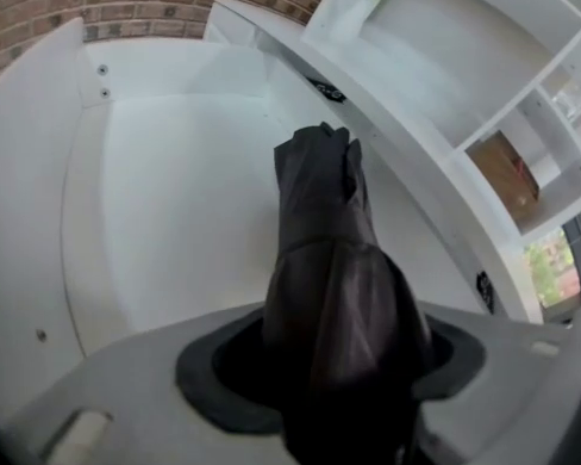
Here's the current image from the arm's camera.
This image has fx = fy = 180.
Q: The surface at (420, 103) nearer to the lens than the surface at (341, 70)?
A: No.
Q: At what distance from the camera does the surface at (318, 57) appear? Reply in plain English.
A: Measured from the camera, the surface at (318, 57) is 4.8 inches away.
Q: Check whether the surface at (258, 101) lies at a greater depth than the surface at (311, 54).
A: Yes.
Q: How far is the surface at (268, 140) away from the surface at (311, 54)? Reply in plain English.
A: As the crow flies, the surface at (268, 140) to the surface at (311, 54) is 4.7 inches.
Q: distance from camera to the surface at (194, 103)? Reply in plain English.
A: The surface at (194, 103) sits 8.2 inches from the camera.
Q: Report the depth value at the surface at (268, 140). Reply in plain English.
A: The photo places the surface at (268, 140) at a depth of 8.9 inches.
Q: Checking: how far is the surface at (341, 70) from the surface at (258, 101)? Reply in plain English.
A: A straight line from the surface at (341, 70) to the surface at (258, 101) would be 7.6 inches long.
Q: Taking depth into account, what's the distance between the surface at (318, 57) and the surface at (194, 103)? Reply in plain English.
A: In the real scene, the surface at (318, 57) and the surface at (194, 103) are separated by 7.2 inches, point to point.
